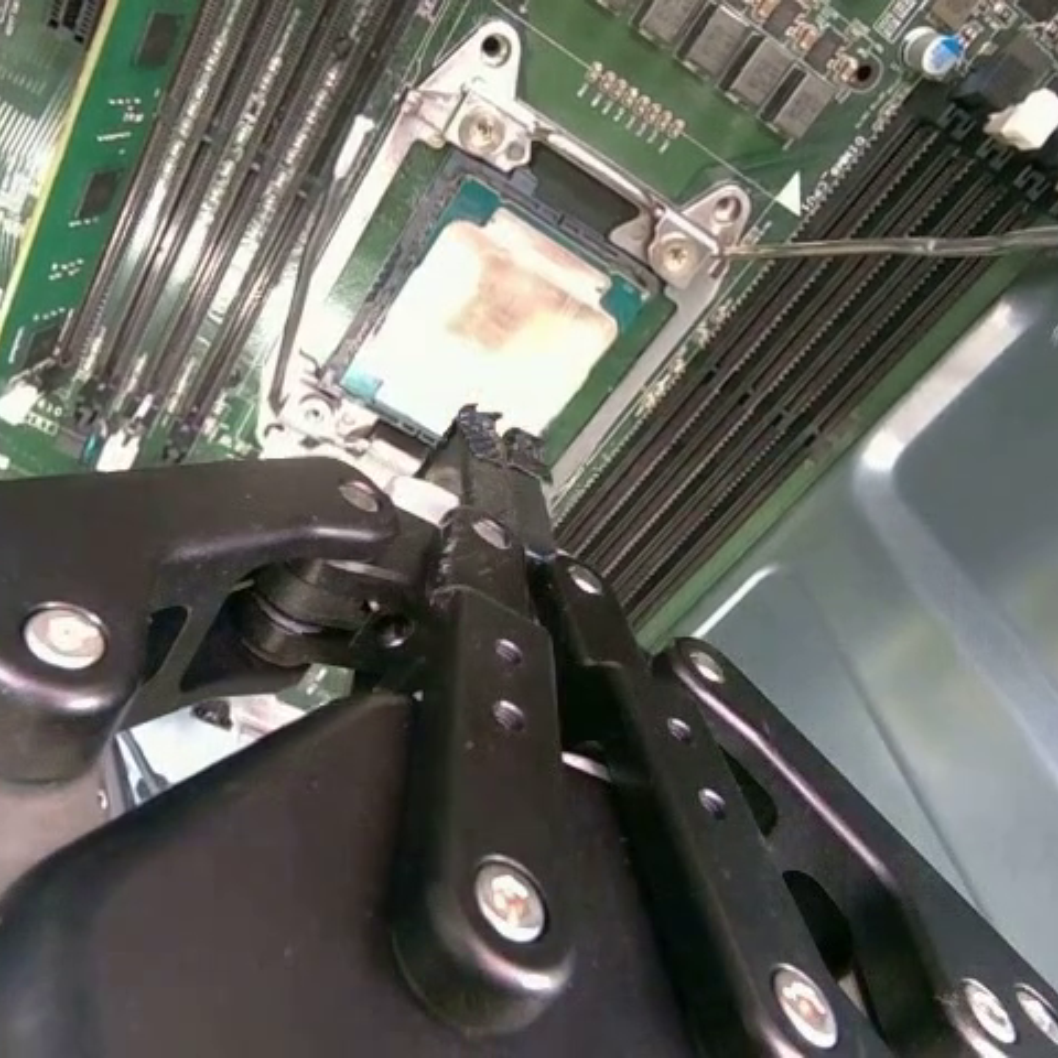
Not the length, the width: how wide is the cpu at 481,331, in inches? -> 1.7 in, roughly.
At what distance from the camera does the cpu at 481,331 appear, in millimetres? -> Somewhere near 183 mm.
